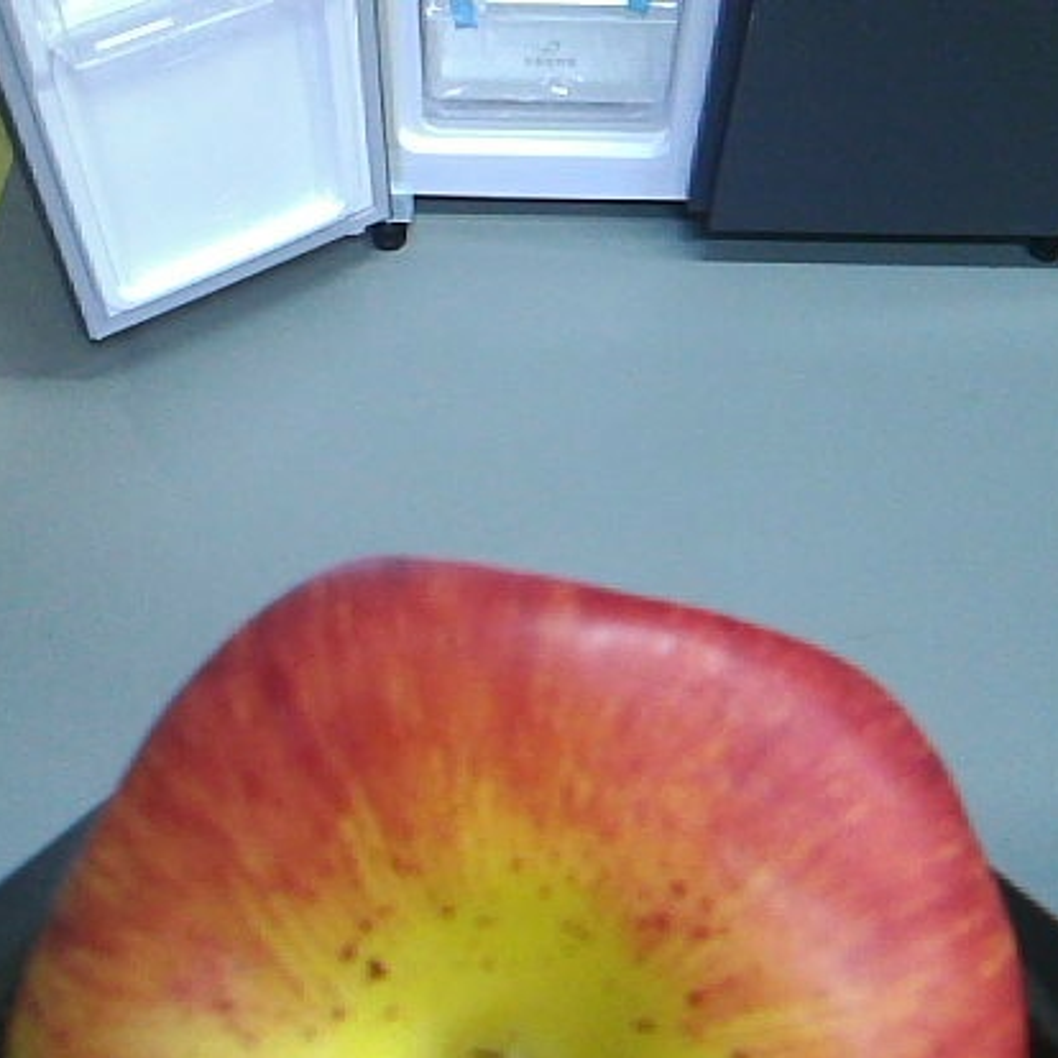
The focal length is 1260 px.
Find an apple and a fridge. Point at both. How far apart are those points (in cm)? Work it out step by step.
Apple: at (545, 900), depth ≈ 8.3 cm
Fridge: at (203, 139), depth ≈ 129.2 cm
Gap in the image plane ≈ 56.6 cm
Depth gap = 129.2 - 8.3 = 120.9 cm
Straight-line distance = √(gap in the image plane² + depth gap²) = √(56.6² + 120.9²) = 133.5 cm
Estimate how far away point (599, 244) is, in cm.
157.0
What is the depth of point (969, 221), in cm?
150.7
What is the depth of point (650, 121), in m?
1.539
